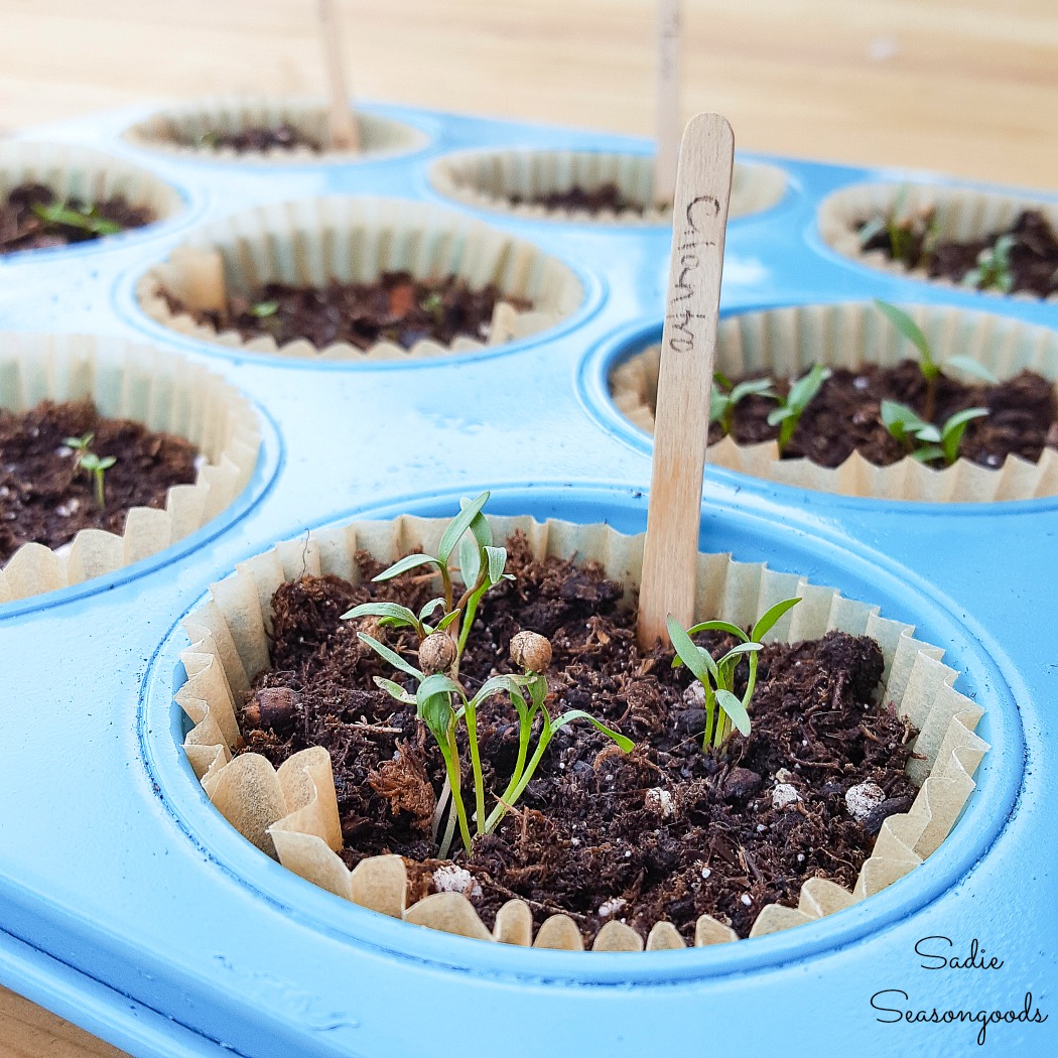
**Question:** What's the length of the vector from the wooden plant marker at (684, 377) to the green seedling leaf at (596, 723)?
**Answer:** Close to 0.036 meters.

**Question:** I want to know how far the green seedling leaf at (596, 723) is from the camera.
**Answer:** The camera is 0.145 meters from the green seedling leaf at (596, 723).

